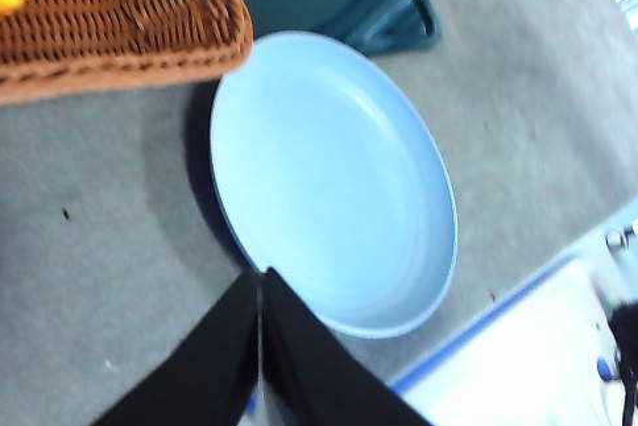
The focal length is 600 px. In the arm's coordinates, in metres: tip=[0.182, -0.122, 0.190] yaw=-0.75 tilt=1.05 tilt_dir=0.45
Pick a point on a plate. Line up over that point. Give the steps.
Plate: pixel (334, 186)
Where the gripper would land: (37, 413)
Gap right in the image: about 0.165 m
Gap up in the image: about 0.153 m
Image right, in the arm's axes = (cos(yaw), sin(yaw)) = (cos(-0.75), sin(-0.75)) = (0.732, -0.682)
Image up, in the arm's axes = (-sin(yaw), cos(yaw)) = (0.682, 0.732)
Move = gap right * image right + gap up * image up = 0.165 * (0.732, -0.682) + 0.153 * (0.682, 0.732) = (0.225, -0.001) m
Goal = tip + move = (0.182, -0.122) + (0.225, -0.001) = (0.407, -0.123) m
Length of the move = sqrt(0.225^2 + (-0.001)^2) = 0.225 m
Lined up before the move (within 0.02 m)? 0.225 >= 0.02, so no
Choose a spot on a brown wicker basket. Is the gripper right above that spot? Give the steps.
Brown wicker basket: pixel (135, 4)
Where the gripper would land: (37, 413)
Gap right in the image: about 0.004 m
Gap up in the image: about 0.213 m
Image right, in the arm's axes = (cos(yaw), sin(yaw)) = (cos(-0.75), sin(-0.75)) = (0.732, -0.682)
Image up, in the arm's axes = (-sin(yaw), cos(yaw)) = (0.682, 0.732)
Move = gap right * image right + gap up * image up = 0.004 * (0.732, -0.682) + 0.213 * (0.682, 0.732) = (0.148, 0.153) m
Goal = tip + move = (0.182, -0.122) + (0.148, 0.153) = (0.330, 0.031) m
Length of the move = sqrt(0.148^2 + 0.153^2) = 0.213 m
Lined up (within 0.02 m)? 0.213 >= 0.02, so no
